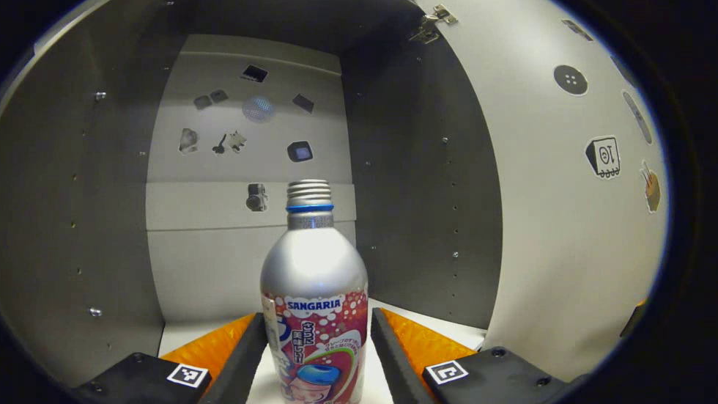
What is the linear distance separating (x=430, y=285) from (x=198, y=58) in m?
0.57

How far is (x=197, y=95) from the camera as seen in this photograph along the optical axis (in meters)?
0.27

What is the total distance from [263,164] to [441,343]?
0.33m

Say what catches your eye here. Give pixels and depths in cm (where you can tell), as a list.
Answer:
- silver bottle (316, 322): 9.8 cm
- door (545, 196)

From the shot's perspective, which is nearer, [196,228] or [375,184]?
[196,228]

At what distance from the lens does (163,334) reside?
0.18 m

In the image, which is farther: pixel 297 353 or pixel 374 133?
pixel 374 133

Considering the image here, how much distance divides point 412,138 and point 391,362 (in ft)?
0.99

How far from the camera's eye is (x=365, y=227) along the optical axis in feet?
1.29

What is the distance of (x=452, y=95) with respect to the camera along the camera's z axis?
0.26 meters

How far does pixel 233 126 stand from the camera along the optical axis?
30.5 cm

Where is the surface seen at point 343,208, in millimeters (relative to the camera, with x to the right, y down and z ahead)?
(-25, 13, 400)

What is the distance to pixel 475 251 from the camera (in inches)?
9.50

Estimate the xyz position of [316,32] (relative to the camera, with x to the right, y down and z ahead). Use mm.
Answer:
(-62, -393, 354)

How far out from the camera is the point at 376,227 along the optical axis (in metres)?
0.38

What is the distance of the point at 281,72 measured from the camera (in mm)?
370

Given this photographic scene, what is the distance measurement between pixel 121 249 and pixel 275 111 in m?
0.33
